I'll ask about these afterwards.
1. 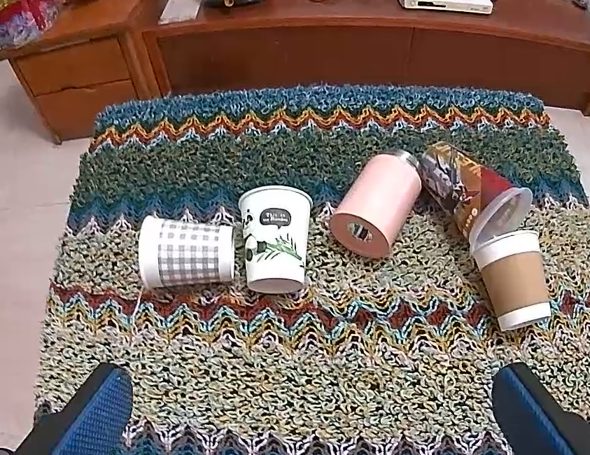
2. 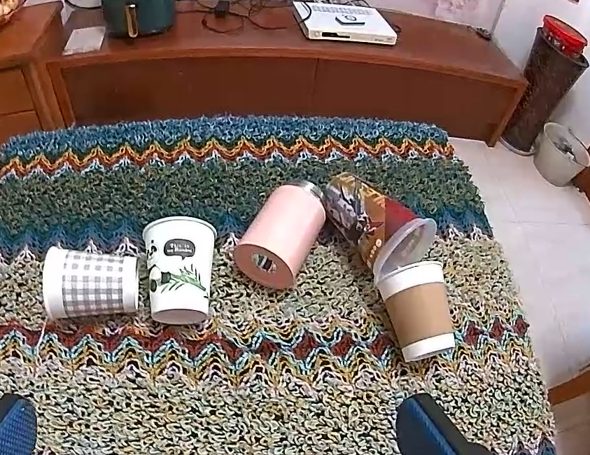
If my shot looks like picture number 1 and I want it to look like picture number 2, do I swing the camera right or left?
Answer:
Right.
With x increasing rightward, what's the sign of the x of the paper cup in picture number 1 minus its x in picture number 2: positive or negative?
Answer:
Positive.
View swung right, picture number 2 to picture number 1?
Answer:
No.
